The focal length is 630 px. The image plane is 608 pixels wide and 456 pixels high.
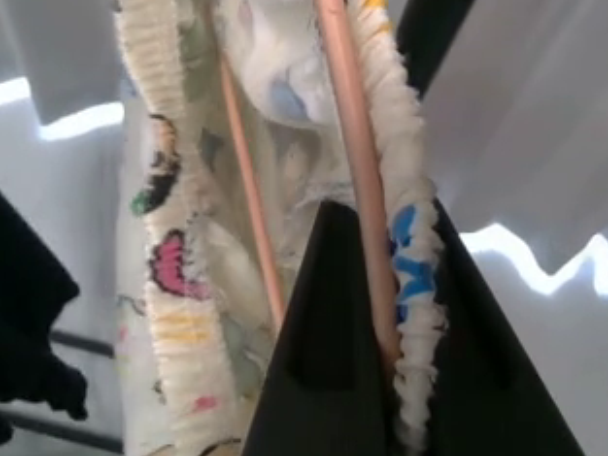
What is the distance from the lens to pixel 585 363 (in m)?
1.22

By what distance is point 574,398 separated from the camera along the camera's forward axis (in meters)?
1.19

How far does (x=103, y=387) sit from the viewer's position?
1.06 meters

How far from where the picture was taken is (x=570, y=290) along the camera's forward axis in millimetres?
1270

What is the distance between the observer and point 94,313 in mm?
1103

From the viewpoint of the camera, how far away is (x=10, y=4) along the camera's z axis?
3.478ft

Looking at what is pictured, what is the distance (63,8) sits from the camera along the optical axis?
1.06 metres

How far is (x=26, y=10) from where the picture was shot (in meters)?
1.07

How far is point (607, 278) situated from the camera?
1.27 metres
